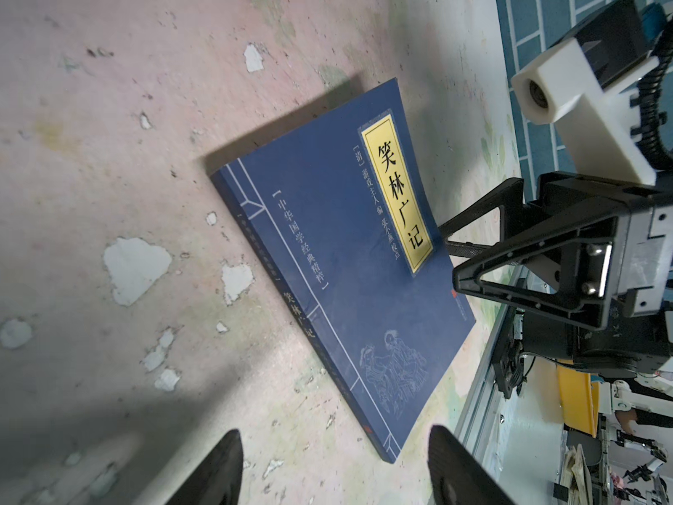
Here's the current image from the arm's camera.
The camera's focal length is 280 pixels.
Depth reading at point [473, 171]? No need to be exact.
Measured from the camera, point [473, 171] is 13 inches away.
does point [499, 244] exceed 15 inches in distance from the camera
no
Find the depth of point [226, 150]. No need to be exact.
The distance between the lens and point [226, 150] is 5 inches.
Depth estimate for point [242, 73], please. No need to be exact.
The depth of point [242, 73] is 5 inches.
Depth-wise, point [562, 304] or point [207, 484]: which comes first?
Point [562, 304] and point [207, 484] differ in depth, and the closer of them is point [207, 484].
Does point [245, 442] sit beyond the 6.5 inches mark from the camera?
no
